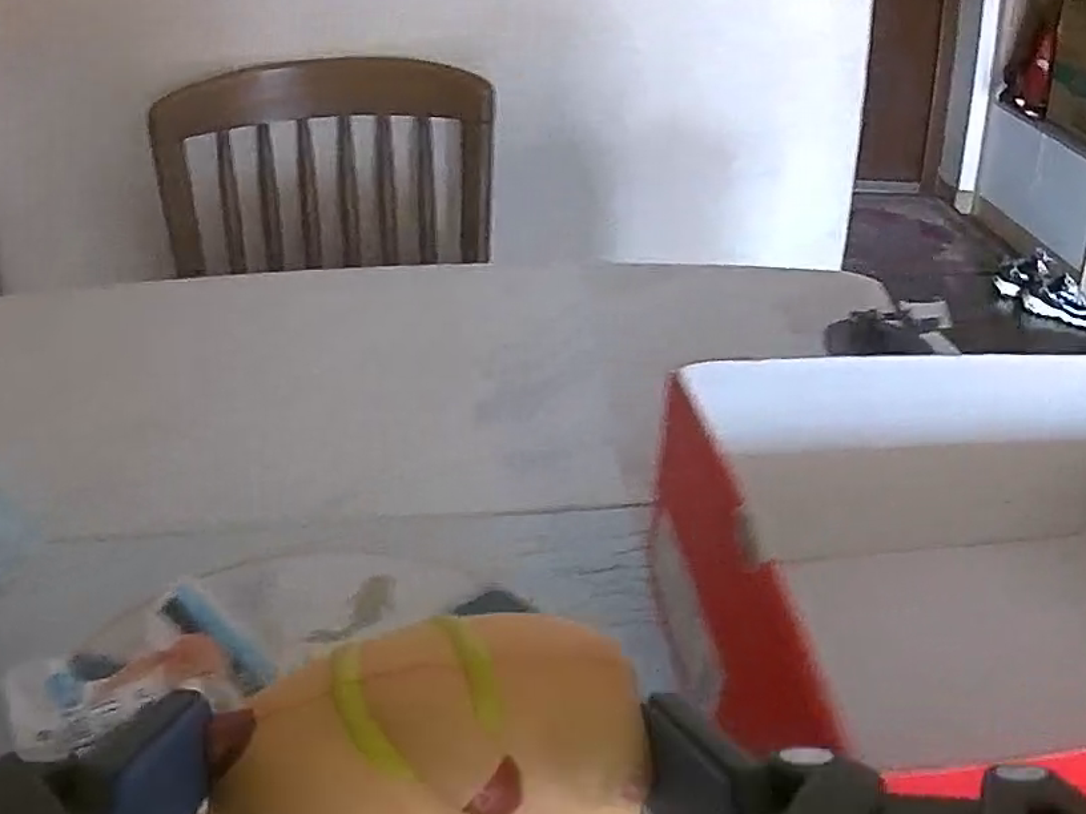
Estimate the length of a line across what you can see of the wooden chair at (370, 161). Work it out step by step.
Real size ≈ 45.3 cm
Edge pixels: (154, 172), (494, 156)
Size in pixels = √((494 − 154)² + (172 − 156)²) = 340 px
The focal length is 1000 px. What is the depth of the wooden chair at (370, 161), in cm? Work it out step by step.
Depth = focal length × real size / size in pixels = 1000 × 45.3 / 340 = 133.2 cm
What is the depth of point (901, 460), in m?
0.43
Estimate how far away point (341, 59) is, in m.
1.21
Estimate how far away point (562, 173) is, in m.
1.36
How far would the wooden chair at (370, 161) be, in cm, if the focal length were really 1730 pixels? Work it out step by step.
Depth = focal length × real size / size in pixels = 1730 × 45.3 / 340 = 230.5 cm
